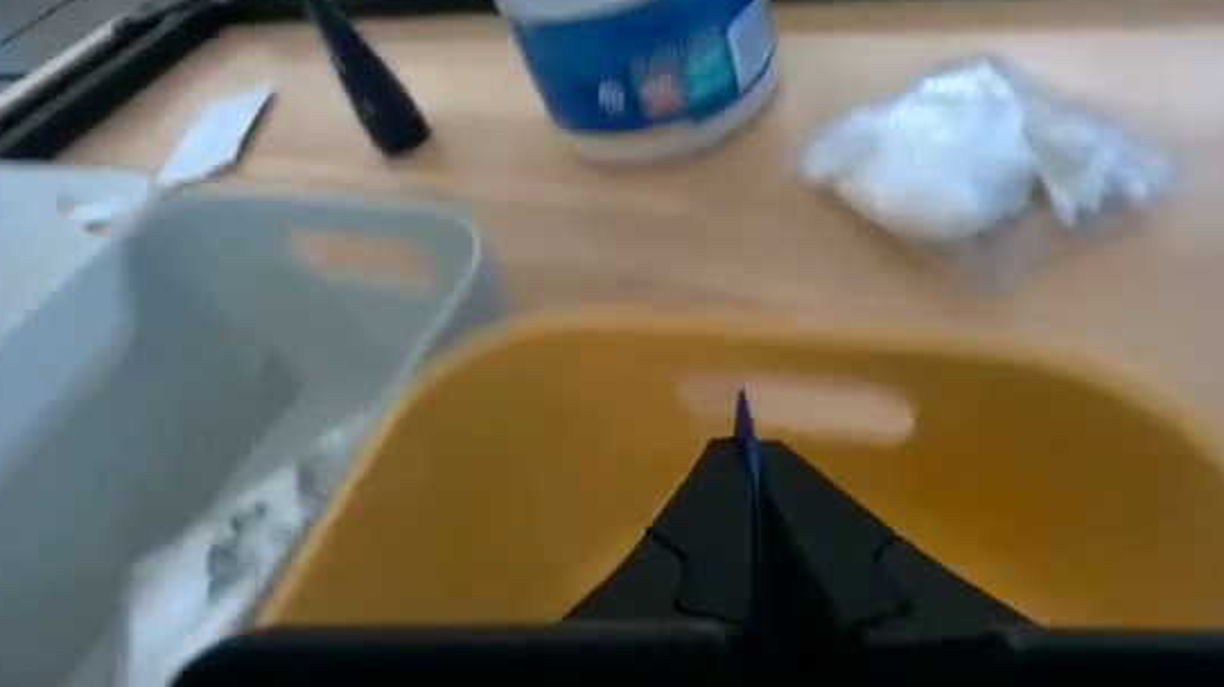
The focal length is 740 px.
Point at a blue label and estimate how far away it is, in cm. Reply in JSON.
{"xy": [651, 64], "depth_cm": 27.4}
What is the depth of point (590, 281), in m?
0.279
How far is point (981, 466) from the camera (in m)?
0.146
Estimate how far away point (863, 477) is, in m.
0.164
